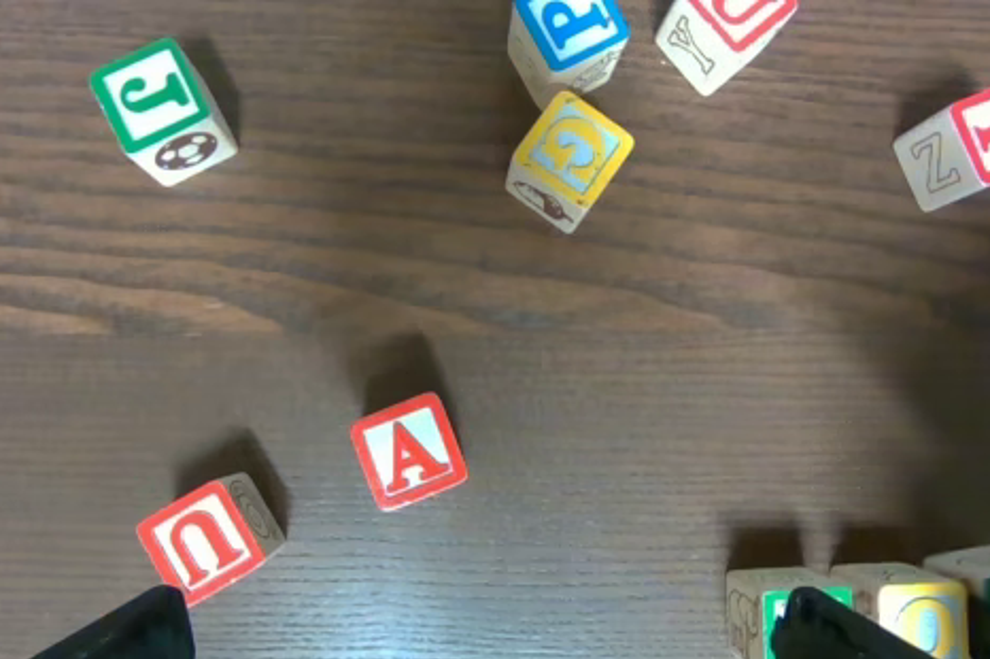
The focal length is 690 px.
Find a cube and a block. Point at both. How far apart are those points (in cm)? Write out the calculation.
Cube: pixel (759, 587), depth ≈ 22.7 cm
Block: pixel (164, 117), depth ≈ 21.7 cm
Gap in the image plane ≈ 24.5 cm
Depth gap = 22.7 − 21.7 = 1.0 cm
Straight-line distance = √(gap in the image plane² + depth gap²) = √(24.5² + 1.0²) = 24.5 cm
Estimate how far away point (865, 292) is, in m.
0.257
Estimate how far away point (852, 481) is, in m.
0.253
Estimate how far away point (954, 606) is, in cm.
22.0
